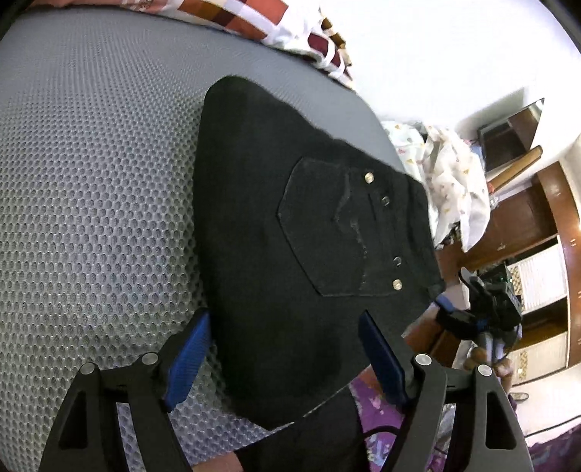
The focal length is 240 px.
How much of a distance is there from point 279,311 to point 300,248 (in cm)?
3.8

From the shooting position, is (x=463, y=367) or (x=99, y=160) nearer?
(x=99, y=160)

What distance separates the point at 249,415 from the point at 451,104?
1.232 metres

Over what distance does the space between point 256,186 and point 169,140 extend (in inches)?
3.32

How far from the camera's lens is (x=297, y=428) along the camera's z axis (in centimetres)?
13.9

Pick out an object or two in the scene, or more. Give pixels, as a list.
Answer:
- black pants (303,233)
- grey mesh mattress (85,173)

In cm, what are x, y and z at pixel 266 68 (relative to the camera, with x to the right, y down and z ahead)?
(-3.5, -26.0, 29.6)

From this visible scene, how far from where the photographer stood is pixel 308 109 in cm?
31.7

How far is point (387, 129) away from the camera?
83.4cm

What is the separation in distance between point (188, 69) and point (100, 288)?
0.234 meters

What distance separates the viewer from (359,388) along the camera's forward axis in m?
0.204

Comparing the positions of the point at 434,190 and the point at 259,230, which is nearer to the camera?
the point at 259,230

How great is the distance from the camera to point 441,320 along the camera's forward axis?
286 millimetres

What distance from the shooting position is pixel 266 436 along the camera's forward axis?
11.4 cm

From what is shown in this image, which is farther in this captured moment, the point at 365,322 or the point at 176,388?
the point at 365,322

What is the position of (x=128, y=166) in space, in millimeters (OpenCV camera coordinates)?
(-107, -48, 124)

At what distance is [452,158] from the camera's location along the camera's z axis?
77.1 centimetres

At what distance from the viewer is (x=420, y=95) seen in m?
0.720
